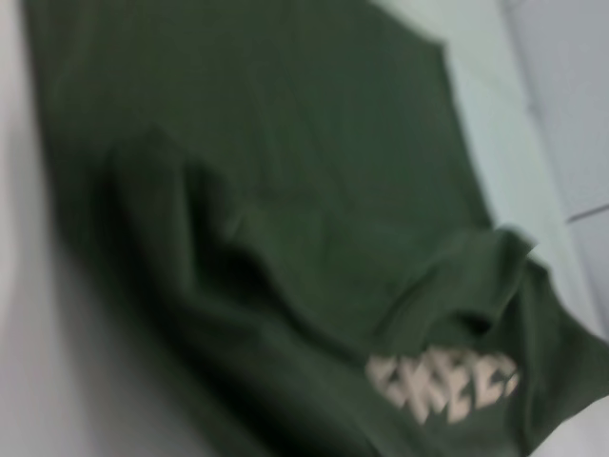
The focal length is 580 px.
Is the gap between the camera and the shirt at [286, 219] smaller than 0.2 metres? No
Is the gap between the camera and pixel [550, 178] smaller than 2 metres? Yes
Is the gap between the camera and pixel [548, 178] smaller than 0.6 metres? No
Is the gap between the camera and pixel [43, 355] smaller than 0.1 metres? No
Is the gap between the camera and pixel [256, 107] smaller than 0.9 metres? Yes
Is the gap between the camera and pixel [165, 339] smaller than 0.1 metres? No
